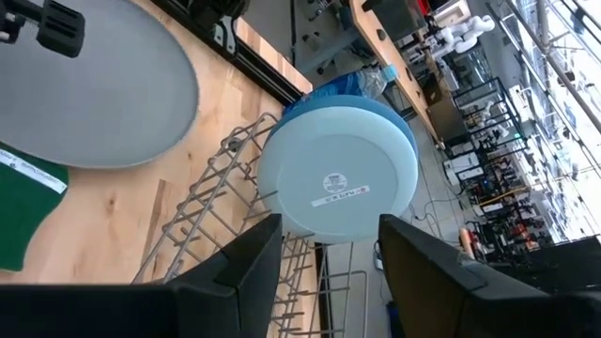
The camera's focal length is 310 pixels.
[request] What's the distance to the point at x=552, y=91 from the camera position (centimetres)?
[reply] 483.1 cm.
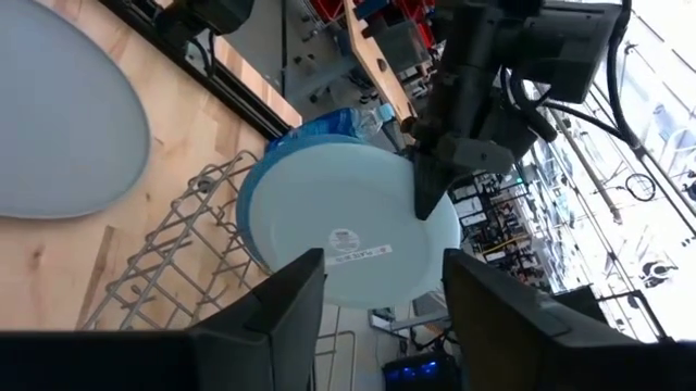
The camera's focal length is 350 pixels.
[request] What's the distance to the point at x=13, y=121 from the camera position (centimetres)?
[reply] 35.4 cm.
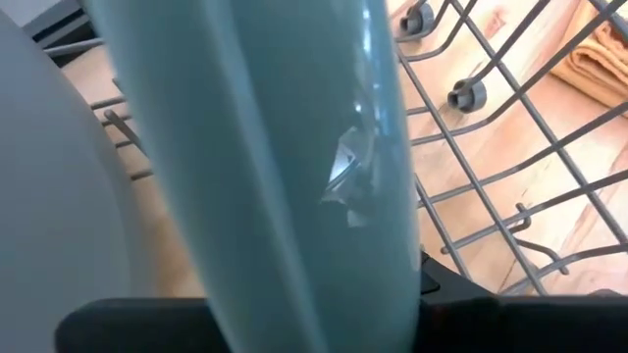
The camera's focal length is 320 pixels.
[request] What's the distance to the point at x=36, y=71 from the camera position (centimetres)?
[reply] 12.9 cm.
